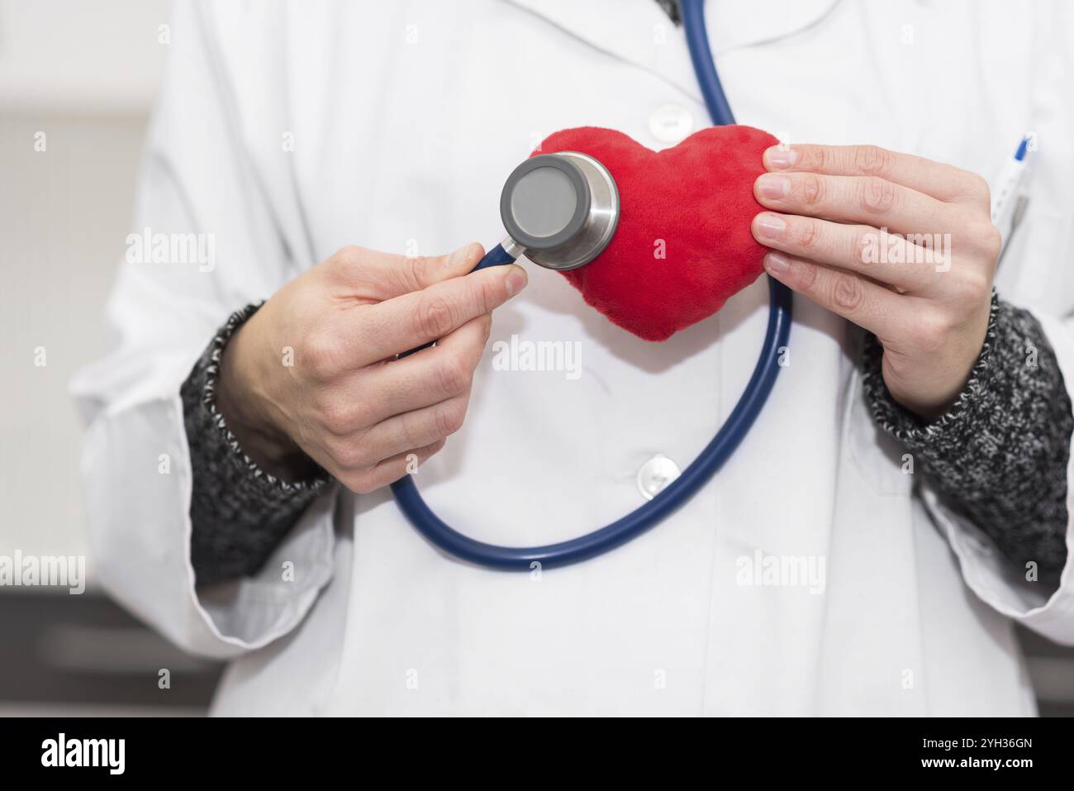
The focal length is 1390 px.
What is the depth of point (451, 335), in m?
0.569
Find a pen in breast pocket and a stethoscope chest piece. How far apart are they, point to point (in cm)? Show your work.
Pen in breast pocket: at (1010, 194), depth ≈ 61.4 cm
Stethoscope chest piece: at (561, 208), depth ≈ 53.6 cm
Gap in the image plane ≈ 20.1 cm
Depth gap = 61.4 - 53.6 = 7.8 cm
Straight-line distance = sqrt(gap in the image plane^2 + depth gap^2) = sqrt(20.1^2 + 7.8^2) = 21.6 cm
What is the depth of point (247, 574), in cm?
69.7
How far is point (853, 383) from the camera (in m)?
0.637
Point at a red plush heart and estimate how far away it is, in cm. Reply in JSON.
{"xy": [673, 227], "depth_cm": 55.3}
